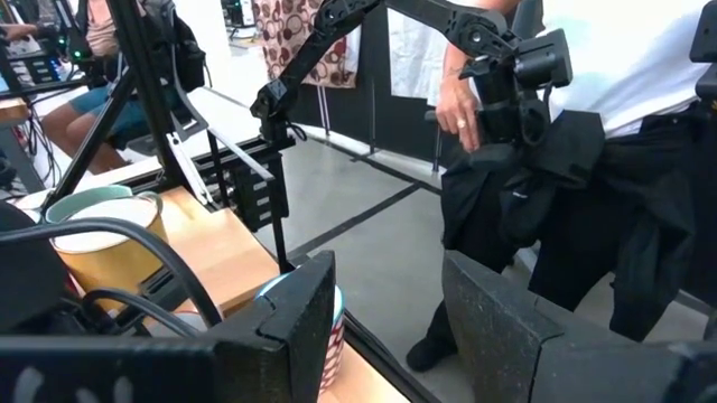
In this photo, of the spot at x=91, y=37 and the spot at x=227, y=249, the more distant one is the spot at x=91, y=37.
The distance from the camera to the spot at x=438, y=348 is 1.3 m.
From where the picture was taken, the spot at x=433, y=273 is about 1.7 m away.
The spot at x=374, y=59 has a depth from the camera of 2.5 m.
The spot at x=400, y=74 lies at roughly 2.4 m from the camera.
The spot at x=227, y=249 and the spot at x=433, y=273 sit about 1.3 m from each other.
The picture puts the spot at x=68, y=40 at a depth of 1.6 m.
